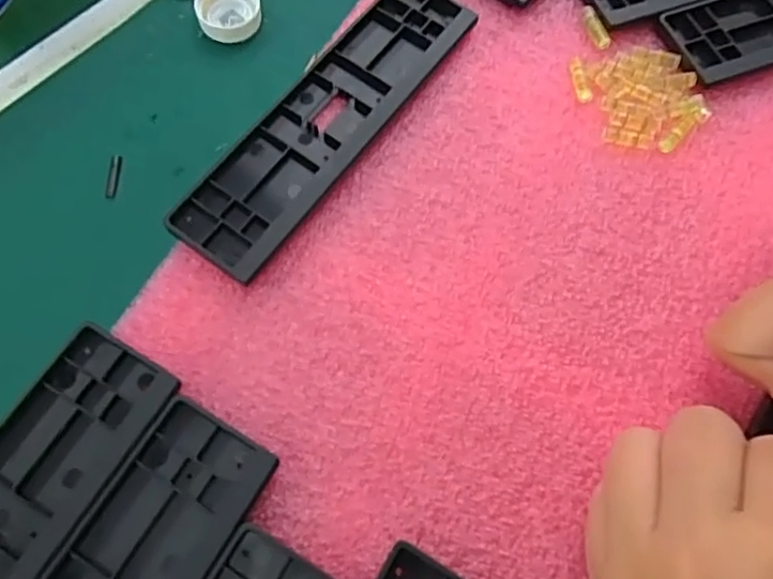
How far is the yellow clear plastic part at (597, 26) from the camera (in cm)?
30.3
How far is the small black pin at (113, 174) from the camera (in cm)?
28.8
